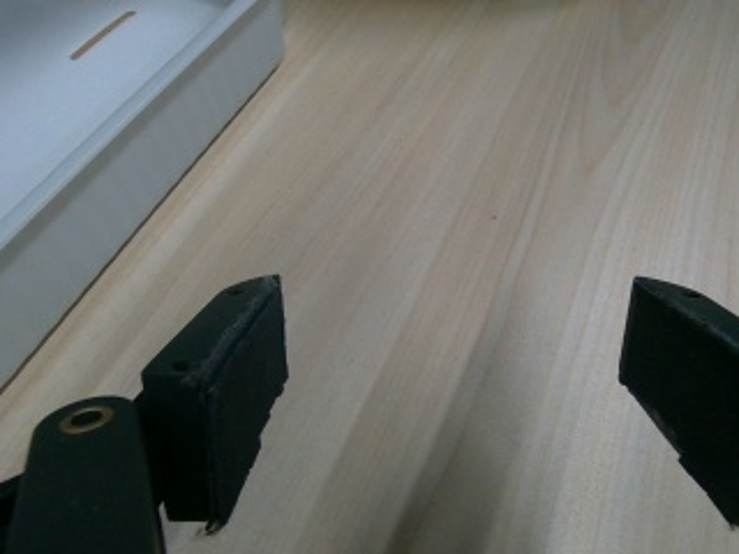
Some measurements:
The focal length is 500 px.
1. Where in the image can you see the pale wooden table? Answer "N/A" if you can't see it.
(476, 183)
2. Camera-to-point (75, 227) range? Answer in a sentence.
The depth is 14.0cm.
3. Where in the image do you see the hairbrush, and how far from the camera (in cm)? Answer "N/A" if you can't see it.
N/A
